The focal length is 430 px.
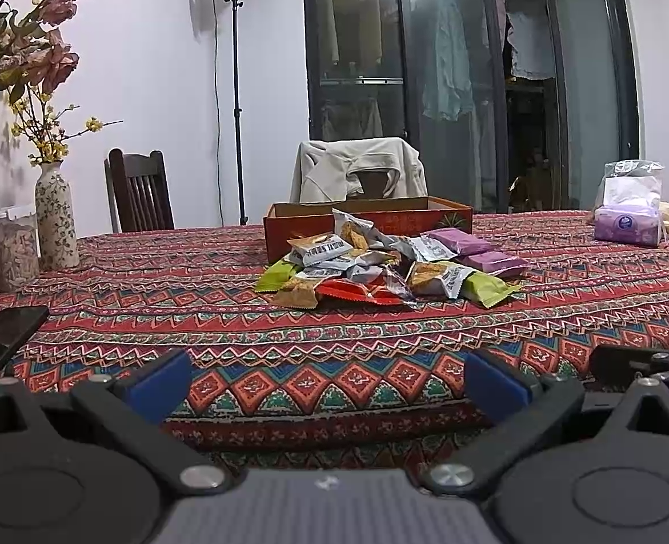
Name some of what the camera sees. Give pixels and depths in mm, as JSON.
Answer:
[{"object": "red patterned tablecloth", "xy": [275, 347], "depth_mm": 346}, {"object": "shallow red cardboard box", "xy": [447, 215], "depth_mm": 636}]

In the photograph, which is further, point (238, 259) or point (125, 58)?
point (125, 58)

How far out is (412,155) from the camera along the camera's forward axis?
1.593 metres

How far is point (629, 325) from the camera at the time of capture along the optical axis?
1.077 ft

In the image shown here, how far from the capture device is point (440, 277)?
1.462 ft

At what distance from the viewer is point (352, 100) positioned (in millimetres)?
2483

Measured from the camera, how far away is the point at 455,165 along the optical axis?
2.808 metres

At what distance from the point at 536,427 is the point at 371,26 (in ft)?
8.807

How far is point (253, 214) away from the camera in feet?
7.098

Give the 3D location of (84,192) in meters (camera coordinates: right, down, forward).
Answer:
(-0.622, -0.191, 0.917)

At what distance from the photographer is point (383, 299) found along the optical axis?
1.378ft

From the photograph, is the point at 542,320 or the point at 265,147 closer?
the point at 542,320

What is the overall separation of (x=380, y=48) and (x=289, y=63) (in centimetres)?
66.0

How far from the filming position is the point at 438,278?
1.460ft

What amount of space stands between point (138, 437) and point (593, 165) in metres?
3.008

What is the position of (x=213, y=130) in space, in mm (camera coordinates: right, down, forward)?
(-605, -704, 1998)

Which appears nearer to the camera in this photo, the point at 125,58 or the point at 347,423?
the point at 347,423

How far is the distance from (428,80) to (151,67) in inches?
76.07
